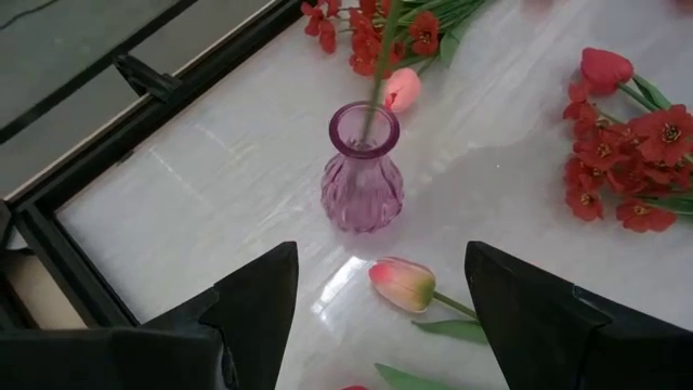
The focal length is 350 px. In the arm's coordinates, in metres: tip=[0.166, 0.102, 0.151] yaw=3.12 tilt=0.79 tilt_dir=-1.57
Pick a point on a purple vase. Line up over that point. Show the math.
Purple vase: at (363, 171)
Going straight down, the gripper lands at: (371, 317)
Offset right in the picture ≈ -0.005 m
Offset up in the picture ≈ 0.072 m
Picture right, in the arm's axes = (cos(yaw), sin(yaw)) = (cos(3.12), sin(3.12)) = (-1.000, 0.022)
Picture up, in the arm's axes = (-sin(yaw), cos(yaw)) = (-0.022, -1.000)
Move = offset right × picture right + offset up × picture up = -0.005 × (-1.000, 0.022) + 0.072 × (-0.022, -1.000) = (0.003, -0.072) m
Target = tip + move = (0.166, 0.102) + (0.003, -0.072) = (0.169, 0.030) m
Distance to move = √(0.003² + (-0.072)²) = 0.072 m
Lined up before moving (within 0.02 m)? 0.072 ≥ 0.02, so no
